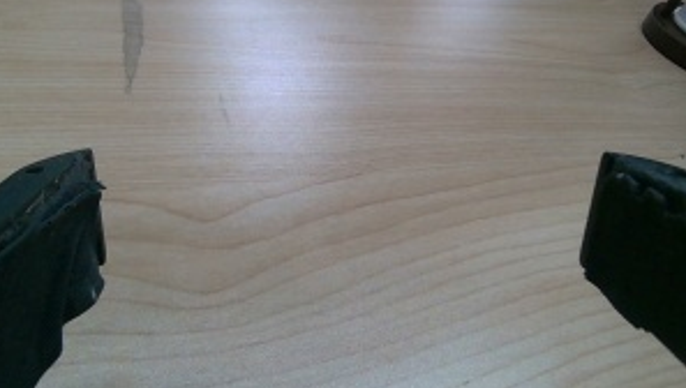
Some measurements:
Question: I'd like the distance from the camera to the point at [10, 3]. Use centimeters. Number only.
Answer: 20.7

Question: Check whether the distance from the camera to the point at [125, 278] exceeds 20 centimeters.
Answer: no

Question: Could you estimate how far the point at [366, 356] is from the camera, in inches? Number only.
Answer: 5.3

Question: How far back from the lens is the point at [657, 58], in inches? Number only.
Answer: 12.4

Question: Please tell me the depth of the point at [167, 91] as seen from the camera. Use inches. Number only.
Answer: 7.5

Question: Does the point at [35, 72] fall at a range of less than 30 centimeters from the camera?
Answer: yes

